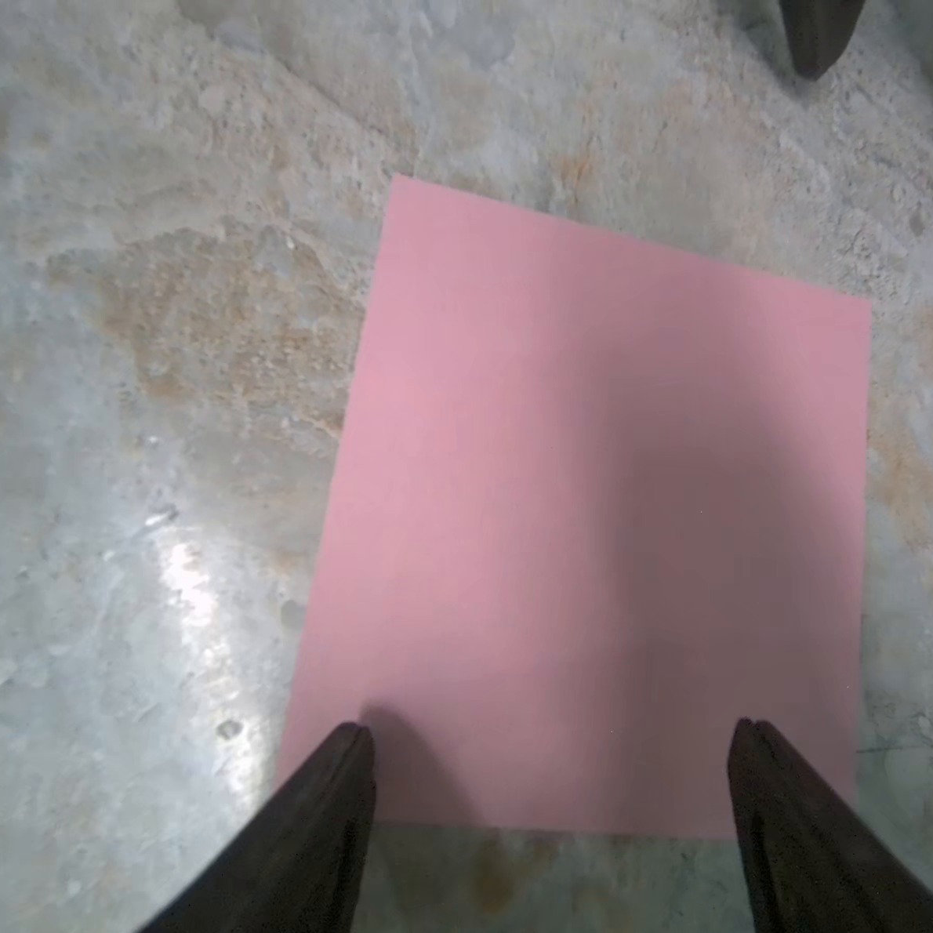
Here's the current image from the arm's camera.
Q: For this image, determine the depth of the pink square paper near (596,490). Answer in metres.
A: 0.117 metres
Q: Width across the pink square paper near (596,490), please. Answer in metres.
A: 0.122 metres
